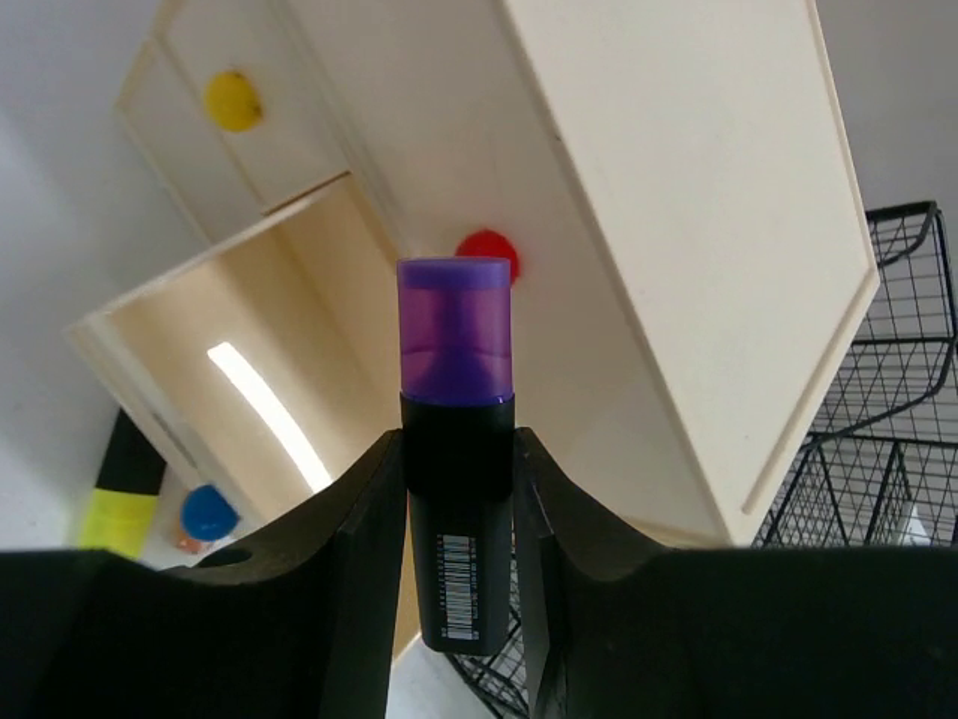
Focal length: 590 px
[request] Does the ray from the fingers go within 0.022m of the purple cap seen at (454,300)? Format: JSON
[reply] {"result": false}
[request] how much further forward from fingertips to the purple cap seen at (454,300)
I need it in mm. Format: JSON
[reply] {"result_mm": 11}
